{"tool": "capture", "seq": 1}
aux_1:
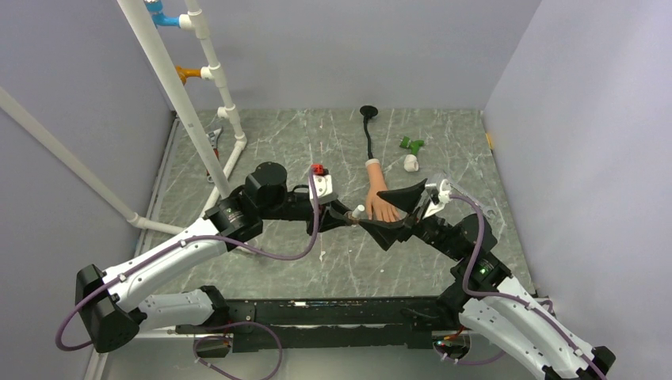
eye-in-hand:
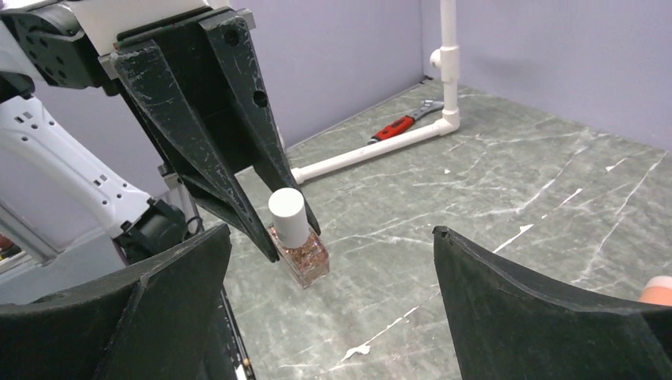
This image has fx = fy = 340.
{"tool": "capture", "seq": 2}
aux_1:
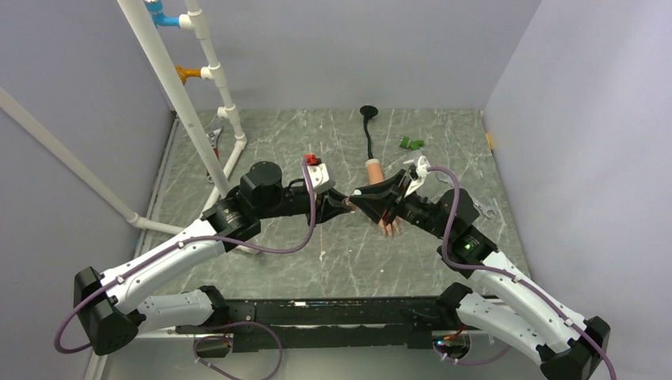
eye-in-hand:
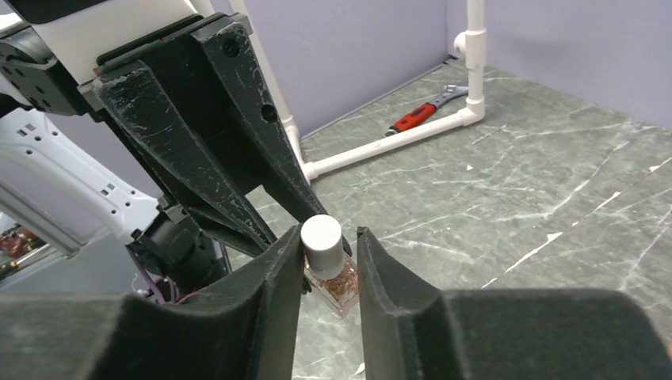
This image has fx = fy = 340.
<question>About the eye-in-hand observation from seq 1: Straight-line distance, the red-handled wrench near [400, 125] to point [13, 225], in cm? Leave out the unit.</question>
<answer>79.1</answer>
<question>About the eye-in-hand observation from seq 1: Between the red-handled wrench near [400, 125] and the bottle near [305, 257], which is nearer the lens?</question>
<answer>bottle</answer>
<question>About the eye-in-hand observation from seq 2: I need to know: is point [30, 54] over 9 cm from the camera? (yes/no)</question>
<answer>yes</answer>
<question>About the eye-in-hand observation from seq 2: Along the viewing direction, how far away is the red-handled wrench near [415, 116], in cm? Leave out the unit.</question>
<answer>71.6</answer>
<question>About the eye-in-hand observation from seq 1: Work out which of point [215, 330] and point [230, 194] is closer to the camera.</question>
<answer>point [230, 194]</answer>
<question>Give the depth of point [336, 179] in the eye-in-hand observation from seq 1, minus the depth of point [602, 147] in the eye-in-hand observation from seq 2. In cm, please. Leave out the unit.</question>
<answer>14.7</answer>
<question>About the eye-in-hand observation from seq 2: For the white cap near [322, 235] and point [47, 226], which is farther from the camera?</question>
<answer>point [47, 226]</answer>
